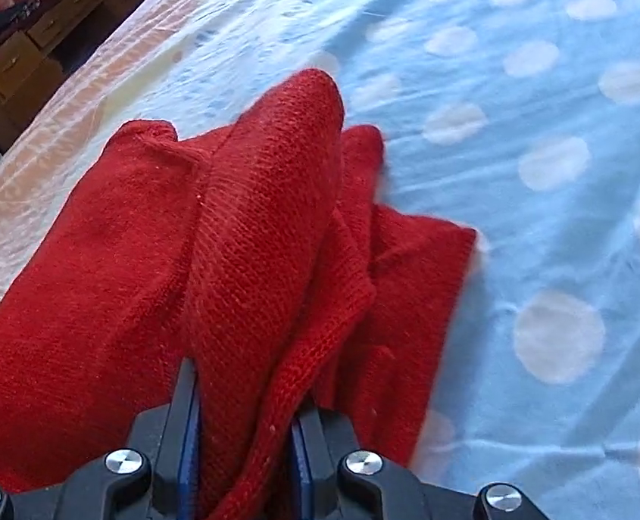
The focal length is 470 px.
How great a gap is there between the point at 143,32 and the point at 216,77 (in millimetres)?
358

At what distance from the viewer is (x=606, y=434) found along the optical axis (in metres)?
0.101

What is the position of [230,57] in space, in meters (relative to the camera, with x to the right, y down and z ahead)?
(-0.072, -0.174, 0.364)

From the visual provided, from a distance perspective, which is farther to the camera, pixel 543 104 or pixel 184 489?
pixel 543 104

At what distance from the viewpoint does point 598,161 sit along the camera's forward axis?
14.9 centimetres

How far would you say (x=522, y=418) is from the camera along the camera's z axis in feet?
0.378

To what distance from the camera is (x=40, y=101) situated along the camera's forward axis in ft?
4.895

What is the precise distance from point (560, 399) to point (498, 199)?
7.8 cm

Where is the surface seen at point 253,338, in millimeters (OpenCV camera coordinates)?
(-14, 17, 99)

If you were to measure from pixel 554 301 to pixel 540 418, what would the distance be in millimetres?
37

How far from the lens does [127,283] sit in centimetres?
15.4

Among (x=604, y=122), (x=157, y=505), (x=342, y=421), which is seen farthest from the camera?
(x=604, y=122)

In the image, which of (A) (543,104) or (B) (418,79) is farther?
(B) (418,79)

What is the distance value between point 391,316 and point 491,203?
6.1 centimetres

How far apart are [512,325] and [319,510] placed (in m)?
0.088

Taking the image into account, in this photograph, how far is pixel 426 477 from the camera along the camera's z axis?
0.385 ft

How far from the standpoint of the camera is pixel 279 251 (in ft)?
0.345

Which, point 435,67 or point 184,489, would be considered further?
point 435,67

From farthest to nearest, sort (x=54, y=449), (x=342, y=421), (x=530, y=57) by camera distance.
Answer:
(x=530, y=57) > (x=54, y=449) > (x=342, y=421)

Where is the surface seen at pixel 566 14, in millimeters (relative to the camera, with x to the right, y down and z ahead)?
(140, -128, 201)

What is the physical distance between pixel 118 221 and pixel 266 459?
0.134m

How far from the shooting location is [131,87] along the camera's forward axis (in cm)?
43.8

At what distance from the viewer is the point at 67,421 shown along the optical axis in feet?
0.417
